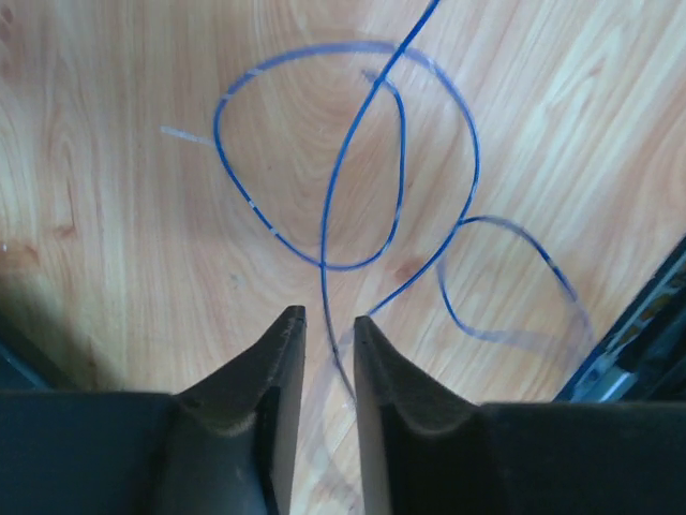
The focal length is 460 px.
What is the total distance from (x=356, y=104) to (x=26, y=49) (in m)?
0.106

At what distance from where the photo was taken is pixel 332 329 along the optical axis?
8.75 inches

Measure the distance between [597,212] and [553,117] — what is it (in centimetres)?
5.2

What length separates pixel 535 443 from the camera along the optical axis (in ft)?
0.108

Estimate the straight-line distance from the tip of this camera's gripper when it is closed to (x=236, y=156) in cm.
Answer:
6.9

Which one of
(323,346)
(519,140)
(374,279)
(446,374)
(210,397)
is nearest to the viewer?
(210,397)

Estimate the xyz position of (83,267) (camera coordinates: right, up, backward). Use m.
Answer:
(-0.108, -0.004, -0.189)

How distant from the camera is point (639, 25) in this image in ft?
0.507

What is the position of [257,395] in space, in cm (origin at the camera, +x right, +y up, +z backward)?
(-1.5, -2.4, -7.9)

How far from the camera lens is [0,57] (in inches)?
5.56

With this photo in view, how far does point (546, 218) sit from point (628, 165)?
3.6cm

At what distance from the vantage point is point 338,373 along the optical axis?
241 millimetres

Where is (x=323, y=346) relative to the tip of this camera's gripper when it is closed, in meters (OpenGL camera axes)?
(-0.005, -0.023, -0.079)

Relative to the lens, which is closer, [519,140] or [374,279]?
[519,140]

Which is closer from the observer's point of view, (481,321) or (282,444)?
(282,444)

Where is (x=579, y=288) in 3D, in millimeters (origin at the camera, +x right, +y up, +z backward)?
(112, -15, -221)

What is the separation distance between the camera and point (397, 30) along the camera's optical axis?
0.149 m

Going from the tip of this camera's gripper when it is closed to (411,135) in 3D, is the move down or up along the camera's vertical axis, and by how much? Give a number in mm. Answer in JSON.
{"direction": "up", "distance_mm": 64}

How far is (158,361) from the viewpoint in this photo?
22.4 cm

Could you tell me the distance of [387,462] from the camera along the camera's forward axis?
64 millimetres

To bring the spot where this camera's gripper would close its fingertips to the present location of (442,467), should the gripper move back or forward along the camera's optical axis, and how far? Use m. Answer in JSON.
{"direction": "back", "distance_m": 0.101}

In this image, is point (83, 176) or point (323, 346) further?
point (323, 346)

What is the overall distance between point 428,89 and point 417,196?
41mm

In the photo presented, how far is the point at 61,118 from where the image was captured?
6.06 inches

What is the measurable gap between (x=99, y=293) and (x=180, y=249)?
0.146ft

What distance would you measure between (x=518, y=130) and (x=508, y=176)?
19 mm

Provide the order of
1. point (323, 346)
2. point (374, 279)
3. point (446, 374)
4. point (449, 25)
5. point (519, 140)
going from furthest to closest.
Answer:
point (446, 374) > point (323, 346) > point (374, 279) > point (519, 140) > point (449, 25)
